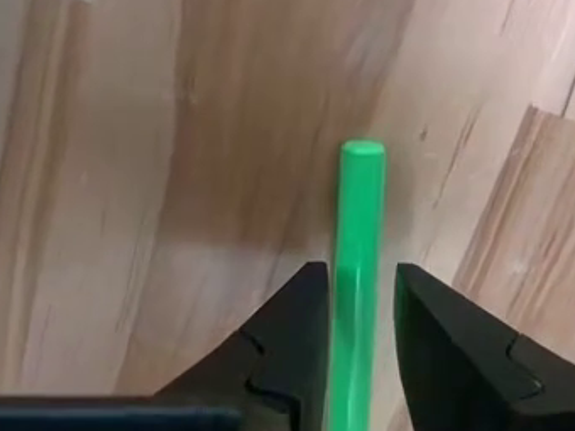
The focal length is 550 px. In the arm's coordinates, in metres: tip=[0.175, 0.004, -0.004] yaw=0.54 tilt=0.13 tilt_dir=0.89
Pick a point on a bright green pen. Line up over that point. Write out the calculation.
Bright green pen: pixel (359, 225)
Spot straight below the gripper: (362, 272)
Offset right in the image ≈ -0.001 m
Offset up in the image ≈ 0.011 m
Image right, in the arm's axes = (cos(yaw), sin(yaw)) = (cos(0.54), sin(0.54)) = (0.858, 0.514)
Image up, in the arm's axes = (-sin(yaw), cos(yaw)) = (-0.514, 0.858)
Move = offset right × image right + offset up × image up = -0.001 × (0.858, 0.514) + 0.011 × (-0.514, 0.858) = (-0.007, 0.009) m
Target = tip + move = (0.175, 0.004) + (-0.007, 0.009) = (0.168, 0.013) m
Distance to move = √((-0.007)² + 0.009²) = 0.011 m
Lined up to begin with (within 0.02 m)? 0.011 < 0.02, so yes
